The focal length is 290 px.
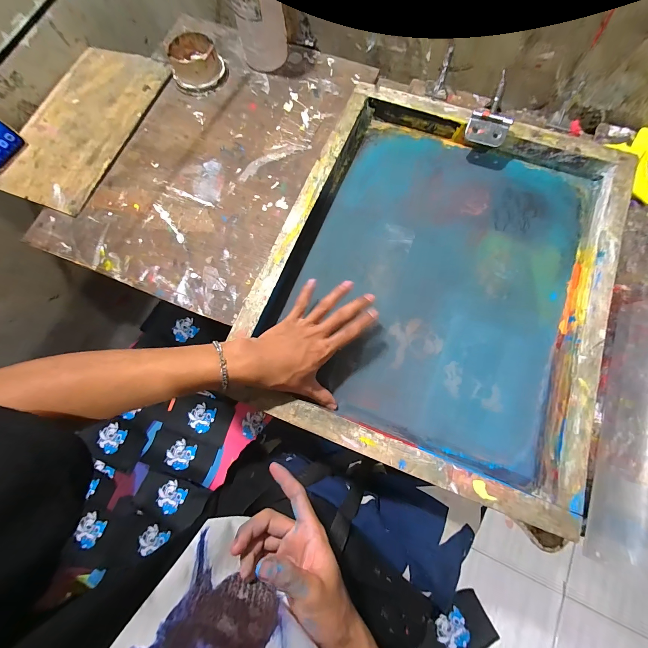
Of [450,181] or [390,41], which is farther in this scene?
[390,41]

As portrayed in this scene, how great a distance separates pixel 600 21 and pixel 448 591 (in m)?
0.828

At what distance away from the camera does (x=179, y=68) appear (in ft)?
1.703

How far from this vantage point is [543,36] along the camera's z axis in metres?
0.459

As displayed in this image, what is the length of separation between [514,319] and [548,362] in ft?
0.236

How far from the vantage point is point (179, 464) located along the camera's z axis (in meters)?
0.950

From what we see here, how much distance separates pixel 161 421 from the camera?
99.8cm

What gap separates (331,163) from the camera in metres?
0.453

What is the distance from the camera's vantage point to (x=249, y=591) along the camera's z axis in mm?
280

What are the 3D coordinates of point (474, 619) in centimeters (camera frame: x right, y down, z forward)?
(42.0, 82.5, 81.4)

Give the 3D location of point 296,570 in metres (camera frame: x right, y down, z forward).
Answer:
(-0.024, 0.214, 0.253)

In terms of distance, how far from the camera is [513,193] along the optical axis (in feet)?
1.554

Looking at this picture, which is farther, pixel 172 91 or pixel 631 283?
pixel 172 91

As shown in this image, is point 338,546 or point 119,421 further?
point 119,421

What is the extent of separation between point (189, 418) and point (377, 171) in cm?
94.1

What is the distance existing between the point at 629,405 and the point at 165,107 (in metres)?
0.878

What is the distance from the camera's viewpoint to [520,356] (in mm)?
406

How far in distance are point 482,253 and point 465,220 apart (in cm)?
6.1

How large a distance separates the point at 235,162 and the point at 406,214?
30.9 centimetres

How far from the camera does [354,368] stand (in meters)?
0.409

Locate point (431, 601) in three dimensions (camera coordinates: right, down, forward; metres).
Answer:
(0.139, 0.358, 0.376)

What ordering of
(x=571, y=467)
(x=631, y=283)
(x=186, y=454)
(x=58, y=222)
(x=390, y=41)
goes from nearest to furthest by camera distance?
(x=571, y=467), (x=631, y=283), (x=58, y=222), (x=390, y=41), (x=186, y=454)

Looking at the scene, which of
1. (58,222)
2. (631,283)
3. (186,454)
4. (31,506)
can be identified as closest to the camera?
(31,506)
